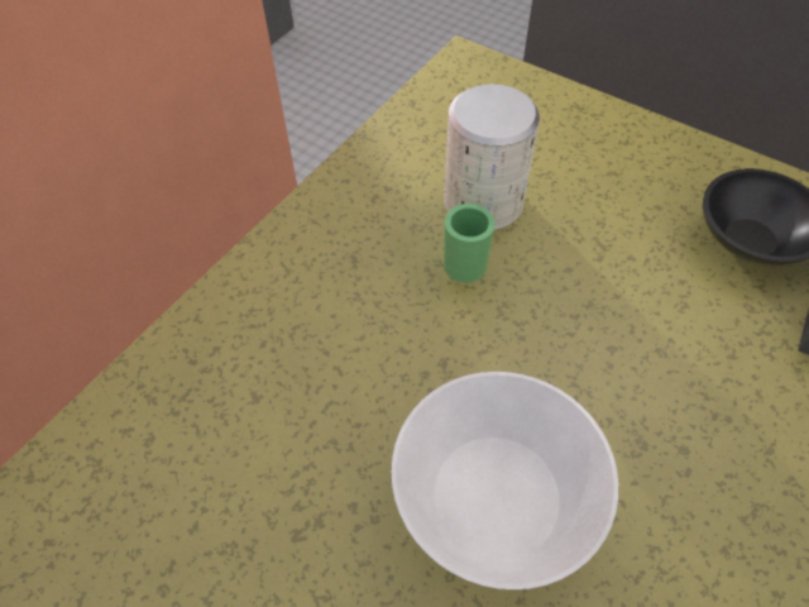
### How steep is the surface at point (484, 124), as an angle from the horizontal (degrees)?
about 0°

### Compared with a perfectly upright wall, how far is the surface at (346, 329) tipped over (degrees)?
about 90°

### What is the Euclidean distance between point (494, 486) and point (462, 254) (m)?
about 0.187 metres

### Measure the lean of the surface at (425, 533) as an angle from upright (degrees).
about 30°

